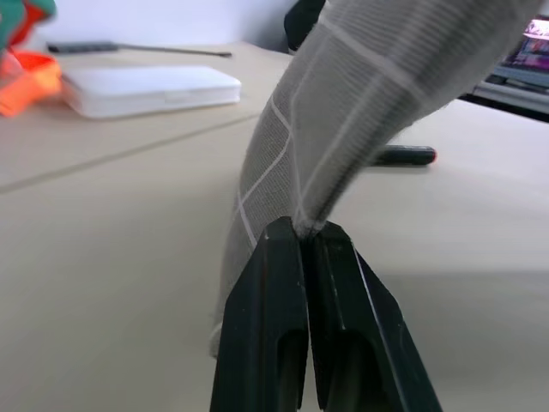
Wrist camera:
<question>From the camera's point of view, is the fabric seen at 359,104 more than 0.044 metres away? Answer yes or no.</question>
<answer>Yes</answer>
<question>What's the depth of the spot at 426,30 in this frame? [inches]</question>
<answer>2.6 inches from the camera.</answer>
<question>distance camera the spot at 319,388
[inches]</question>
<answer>Close to 2.6 inches.</answer>
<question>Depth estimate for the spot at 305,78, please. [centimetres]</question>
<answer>About 10.9 centimetres.</answer>
